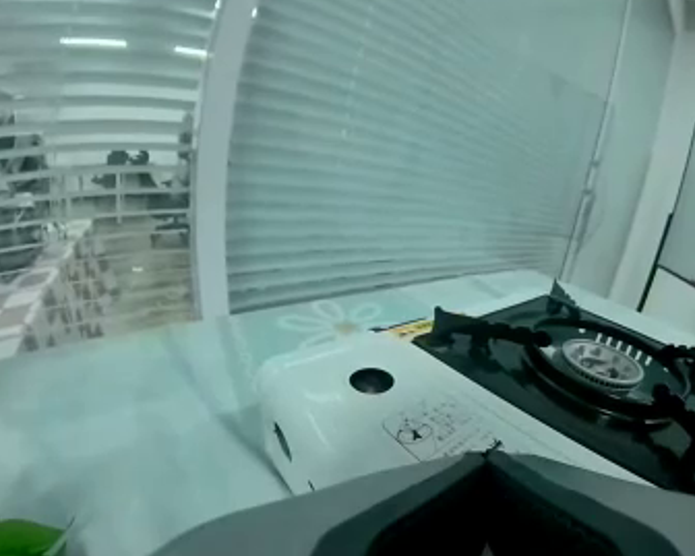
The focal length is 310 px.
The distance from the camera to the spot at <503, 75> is 523 mm.
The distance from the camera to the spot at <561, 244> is 919 mm.
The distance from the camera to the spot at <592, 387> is 132 mm.
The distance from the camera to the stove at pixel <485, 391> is 148 mm.
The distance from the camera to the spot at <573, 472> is 67 mm.
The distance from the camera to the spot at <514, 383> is 154 mm.
